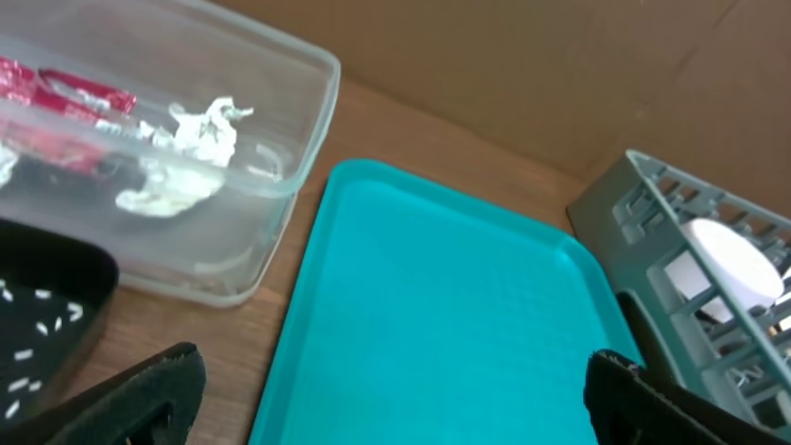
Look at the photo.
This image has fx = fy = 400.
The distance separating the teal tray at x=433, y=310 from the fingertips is 225 millimeters.
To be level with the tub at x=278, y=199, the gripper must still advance 111 millimeters.
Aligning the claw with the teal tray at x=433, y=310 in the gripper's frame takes 28 millimeters to the right and 128 millimeters down.
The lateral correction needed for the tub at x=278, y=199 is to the left.
